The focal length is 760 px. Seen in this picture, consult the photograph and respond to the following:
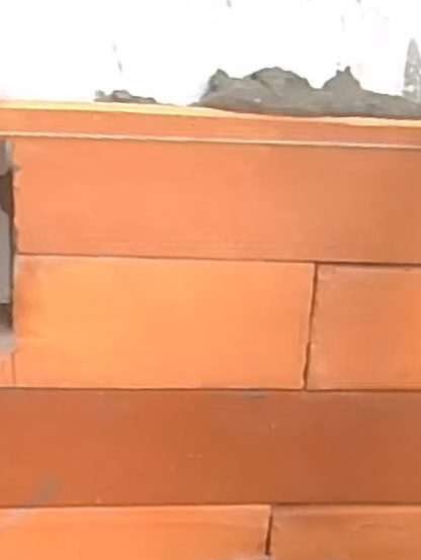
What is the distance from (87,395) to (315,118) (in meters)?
0.154

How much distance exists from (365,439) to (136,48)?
0.676 feet

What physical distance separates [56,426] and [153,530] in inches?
3.02

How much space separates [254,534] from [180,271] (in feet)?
0.476

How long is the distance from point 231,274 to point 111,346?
6.1 centimetres

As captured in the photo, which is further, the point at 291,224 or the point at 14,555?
the point at 14,555

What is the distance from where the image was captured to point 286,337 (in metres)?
0.338

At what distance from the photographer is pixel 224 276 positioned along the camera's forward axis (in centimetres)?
32.6

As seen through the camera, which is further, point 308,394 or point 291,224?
point 308,394

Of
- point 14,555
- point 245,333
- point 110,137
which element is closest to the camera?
point 110,137

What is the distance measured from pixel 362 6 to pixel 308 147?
0.068 meters

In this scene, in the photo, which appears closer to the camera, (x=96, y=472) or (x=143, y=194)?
(x=143, y=194)

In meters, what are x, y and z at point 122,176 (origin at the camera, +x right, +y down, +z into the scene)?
(-0.035, -0.041, 0.305)

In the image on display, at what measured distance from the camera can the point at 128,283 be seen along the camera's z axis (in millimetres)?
323

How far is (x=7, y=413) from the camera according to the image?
1.120 feet

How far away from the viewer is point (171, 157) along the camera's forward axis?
0.996 ft

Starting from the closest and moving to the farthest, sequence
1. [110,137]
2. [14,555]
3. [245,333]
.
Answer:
[110,137]
[245,333]
[14,555]

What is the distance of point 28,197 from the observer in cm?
30.4

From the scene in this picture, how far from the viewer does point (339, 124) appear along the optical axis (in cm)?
30.0

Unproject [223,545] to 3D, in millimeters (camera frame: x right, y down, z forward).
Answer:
(6, 133, 379)

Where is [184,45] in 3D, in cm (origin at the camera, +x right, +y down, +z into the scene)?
(-1.1, -9.7, 32.0)

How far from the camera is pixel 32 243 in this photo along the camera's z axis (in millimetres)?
311

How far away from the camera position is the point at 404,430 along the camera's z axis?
1.183 ft
